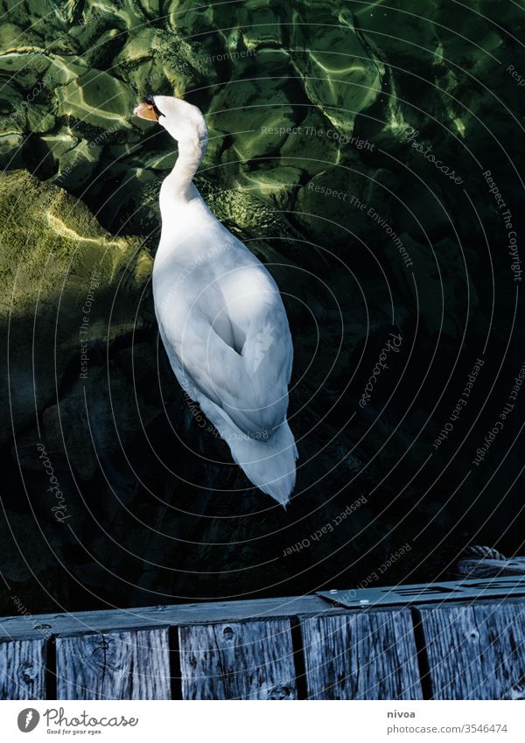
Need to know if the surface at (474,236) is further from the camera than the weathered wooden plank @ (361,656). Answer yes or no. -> yes
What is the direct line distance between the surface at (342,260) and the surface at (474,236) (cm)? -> It comes to 25.1 cm.
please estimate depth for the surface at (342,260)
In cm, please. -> 219.5 cm or so.
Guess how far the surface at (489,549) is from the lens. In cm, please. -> Estimated at 208.5 cm.
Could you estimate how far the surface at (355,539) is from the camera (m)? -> About 2.105 m.
